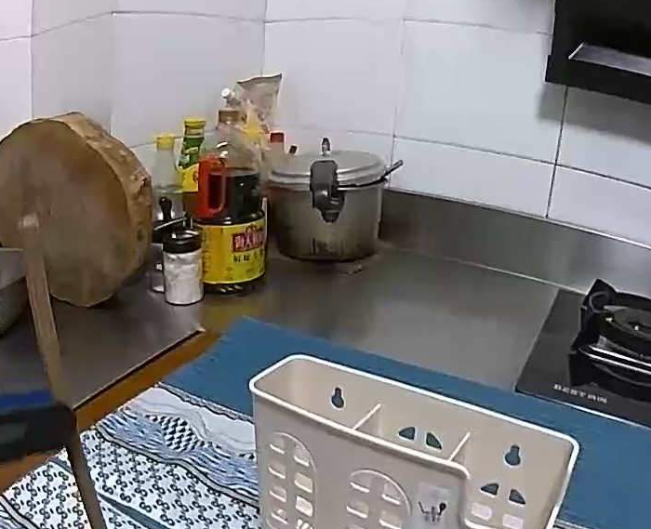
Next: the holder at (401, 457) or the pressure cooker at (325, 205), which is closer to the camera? holder
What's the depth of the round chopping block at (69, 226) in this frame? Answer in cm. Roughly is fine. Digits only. 83
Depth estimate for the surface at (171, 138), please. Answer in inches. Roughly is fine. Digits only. 37
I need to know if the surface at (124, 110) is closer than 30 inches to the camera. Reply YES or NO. NO
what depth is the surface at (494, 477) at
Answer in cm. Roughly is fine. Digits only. 32
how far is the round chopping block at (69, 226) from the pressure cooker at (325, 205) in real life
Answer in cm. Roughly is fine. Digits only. 40
